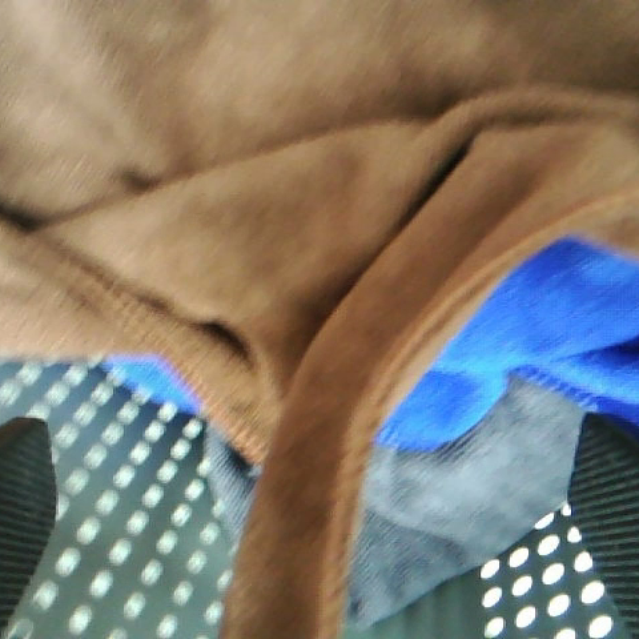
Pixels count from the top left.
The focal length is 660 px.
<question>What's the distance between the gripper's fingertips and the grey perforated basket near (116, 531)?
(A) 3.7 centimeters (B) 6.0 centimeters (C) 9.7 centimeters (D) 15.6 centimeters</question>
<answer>(C) 9.7 centimeters</answer>
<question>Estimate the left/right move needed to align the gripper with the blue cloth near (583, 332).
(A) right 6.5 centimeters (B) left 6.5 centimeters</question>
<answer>(A) right 6.5 centimeters</answer>
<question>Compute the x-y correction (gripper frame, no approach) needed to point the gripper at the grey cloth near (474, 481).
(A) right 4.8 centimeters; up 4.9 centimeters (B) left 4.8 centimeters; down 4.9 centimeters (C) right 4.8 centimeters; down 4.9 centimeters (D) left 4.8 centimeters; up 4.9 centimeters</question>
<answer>(C) right 4.8 centimeters; down 4.9 centimeters</answer>
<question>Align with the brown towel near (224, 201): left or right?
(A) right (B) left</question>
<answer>(B) left</answer>
